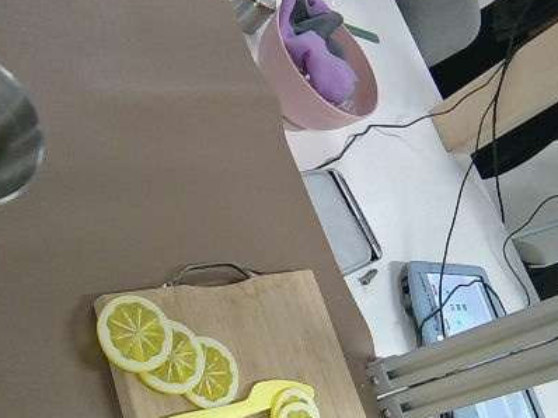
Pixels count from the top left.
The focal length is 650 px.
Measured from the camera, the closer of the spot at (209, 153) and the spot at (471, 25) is the spot at (209, 153).
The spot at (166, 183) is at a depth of 58.9 cm.
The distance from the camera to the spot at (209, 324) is 52.3 cm.
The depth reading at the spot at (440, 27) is 139.6 cm.
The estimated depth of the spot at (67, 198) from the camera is 51.0 cm.
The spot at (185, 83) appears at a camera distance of 67.1 cm.
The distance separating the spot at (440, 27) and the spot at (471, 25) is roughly 6.8 cm.
